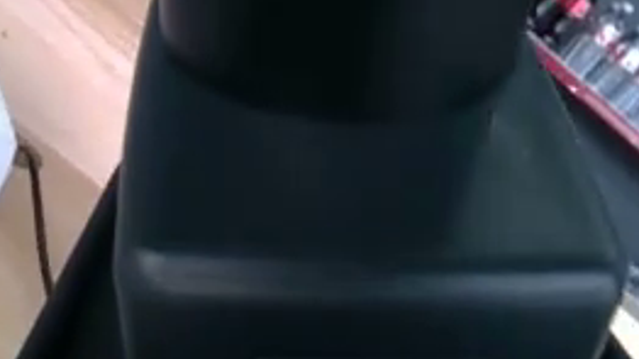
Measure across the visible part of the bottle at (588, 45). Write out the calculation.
Physical span ≈ 23.3 cm
Edges: (567, 67), (629, 5)
Span in the image = √((629 − 567)² + (67 − 5)²) = 88 px
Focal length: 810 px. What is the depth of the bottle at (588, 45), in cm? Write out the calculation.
Distance from the camera = focal length × physical span ÷ span in the image = 810 × 23.3 ÷ 88 = 214.5 cm
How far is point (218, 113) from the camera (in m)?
0.067
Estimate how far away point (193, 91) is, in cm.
6.9
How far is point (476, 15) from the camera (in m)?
0.064
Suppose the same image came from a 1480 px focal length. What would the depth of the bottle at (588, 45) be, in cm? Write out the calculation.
Distance from the camera = focal length × physical span ÷ span in the image = 1480 × 23.3 ÷ 88 = 391.9 cm
